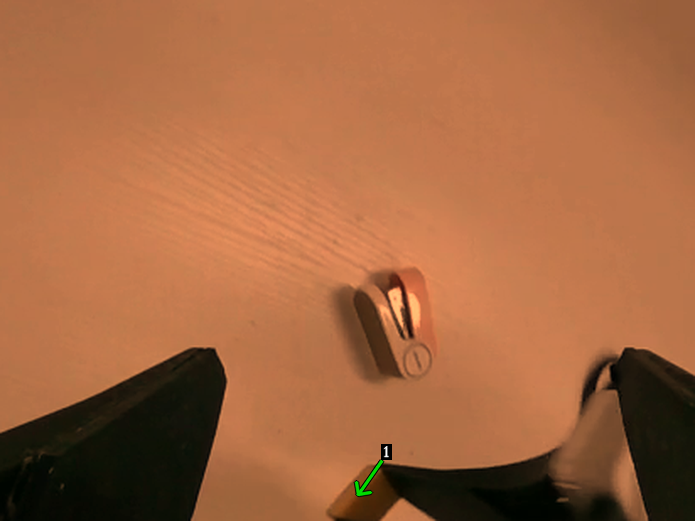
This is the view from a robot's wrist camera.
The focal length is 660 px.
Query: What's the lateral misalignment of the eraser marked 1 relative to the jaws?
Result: left: 3.6 cm
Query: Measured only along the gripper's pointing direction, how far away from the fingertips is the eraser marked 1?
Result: 4.3 cm
